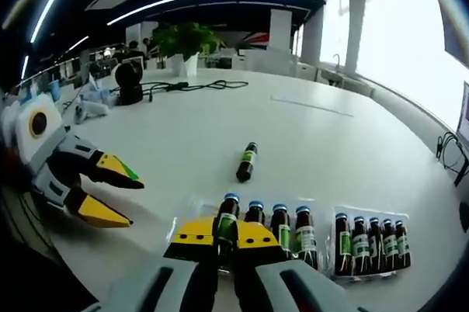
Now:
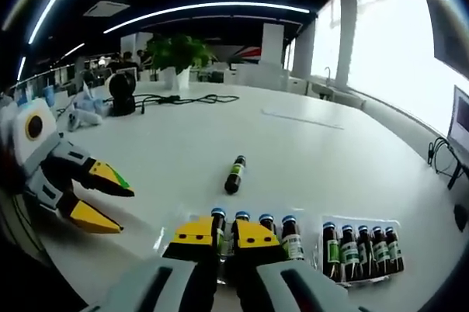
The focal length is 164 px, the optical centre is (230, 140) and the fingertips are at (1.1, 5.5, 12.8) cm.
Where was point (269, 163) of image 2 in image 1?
[281, 150]
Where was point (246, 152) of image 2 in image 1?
[257, 138]
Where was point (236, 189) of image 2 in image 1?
[248, 177]
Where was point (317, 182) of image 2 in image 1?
[328, 171]
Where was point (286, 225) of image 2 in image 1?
[299, 216]
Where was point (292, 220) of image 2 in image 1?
[306, 211]
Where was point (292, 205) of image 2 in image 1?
[301, 195]
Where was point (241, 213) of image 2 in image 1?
[255, 202]
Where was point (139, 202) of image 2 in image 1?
[150, 193]
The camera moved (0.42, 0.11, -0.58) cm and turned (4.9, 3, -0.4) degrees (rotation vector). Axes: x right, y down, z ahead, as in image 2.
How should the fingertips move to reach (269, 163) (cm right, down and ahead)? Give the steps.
Same point in image 1: (281, 150)
Lens distortion: small
Corrected for the turn = (281, 150) rotated by (-4.9, -3, 0.4) degrees = (272, 164)
Parallax in x = 272 - 269 = 3 px, too small to triangulate
Estimated depth ≈ 26.8 cm
Right of the camera ≈ 6.6 cm
Down from the camera ≈ 3.9 cm
Offset = (right, down, depth) - fingertips = (6.6, 3.9, 26.8) - (1.1, 5.5, 12.8) = (5.5, -1.6, 14.0) cm
Between the fingers? no
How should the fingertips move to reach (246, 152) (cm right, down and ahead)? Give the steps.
Same point in image 1: (257, 138)
Lens distortion: small
Corrected for the turn = (257, 138) rotated by (-4.9, -3, 0.4) degrees = (248, 152)
Parallax in x = 248 - 246 = 2 px, too small to triangulate
Estimated depth ≈ 29.4 cm
Right of the camera = (x - centre x) · depth / focal length = (246 - 230) · 29.4 / 164 = 2.9 cm
Down from the camera = (y - centre y) · depth / focal length = (152 - 140) · 29.4 / 164 = 2.2 cm
Offset = (right, down, depth) - fingertips = (2.9, 2.2, 29.4) - (1.1, 5.5, 12.8) = (1.8, -3.3, 16.6) cm
Between the fingers? no
